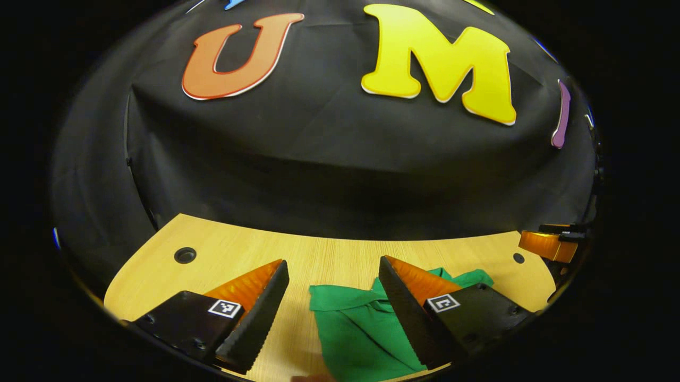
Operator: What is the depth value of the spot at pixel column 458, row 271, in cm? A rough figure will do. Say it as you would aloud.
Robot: Twenty-seven centimetres.
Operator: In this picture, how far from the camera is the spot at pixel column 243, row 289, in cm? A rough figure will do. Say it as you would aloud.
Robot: Seven centimetres.
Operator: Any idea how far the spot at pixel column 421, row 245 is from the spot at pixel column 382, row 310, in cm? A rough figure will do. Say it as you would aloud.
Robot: Twenty-two centimetres.
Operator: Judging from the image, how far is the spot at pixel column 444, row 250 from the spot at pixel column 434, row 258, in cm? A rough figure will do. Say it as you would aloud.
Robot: Six centimetres.
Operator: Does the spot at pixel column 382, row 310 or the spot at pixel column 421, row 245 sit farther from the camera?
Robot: The spot at pixel column 421, row 245.
